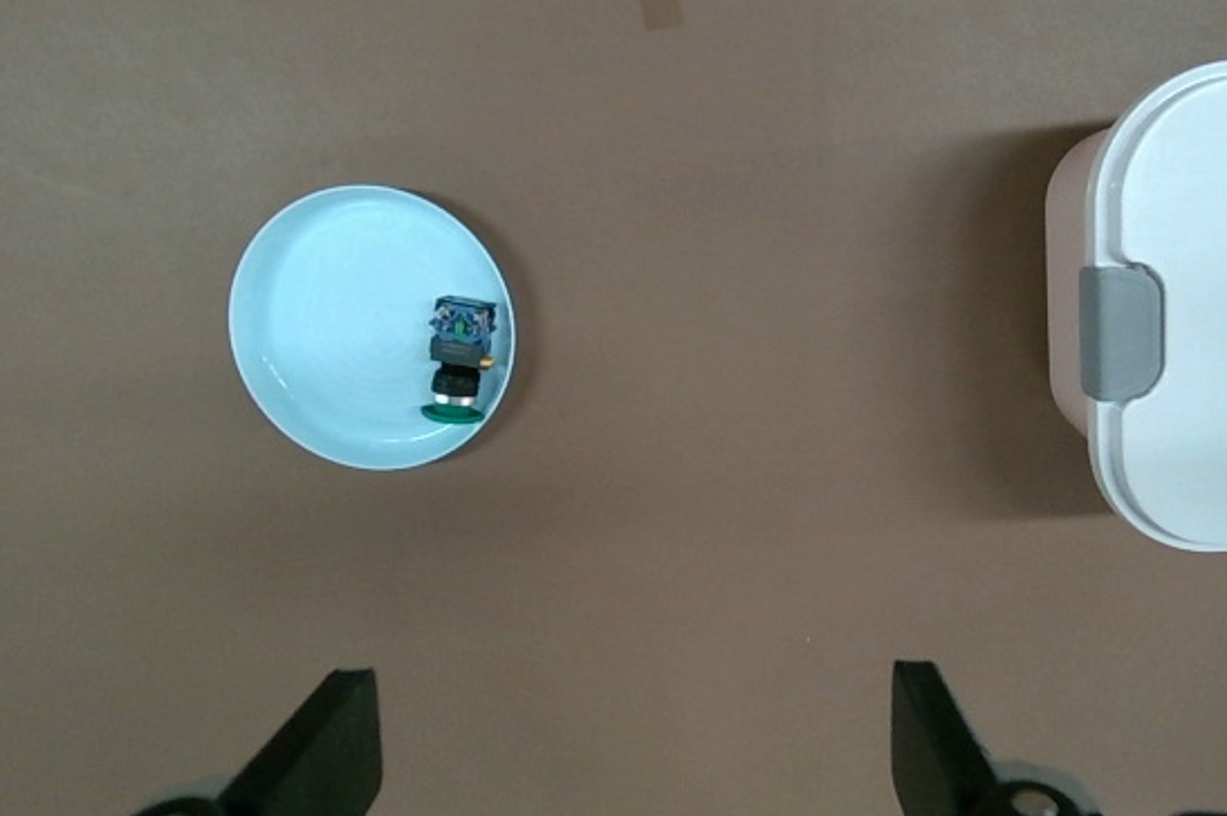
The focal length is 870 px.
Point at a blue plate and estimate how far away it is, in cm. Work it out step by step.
Position in the image: (342, 276)
Edge pixels: (371, 187), (371, 467)
Size in the image = 467 - 187 = 280 px
Actual size: about 18.3 cm
Depth = focal length * actual size / size in the image = 870 * 18.3 / 280 = 56.9 cm
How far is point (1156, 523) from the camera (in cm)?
42.5
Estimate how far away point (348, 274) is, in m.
0.563
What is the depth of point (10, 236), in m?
0.567
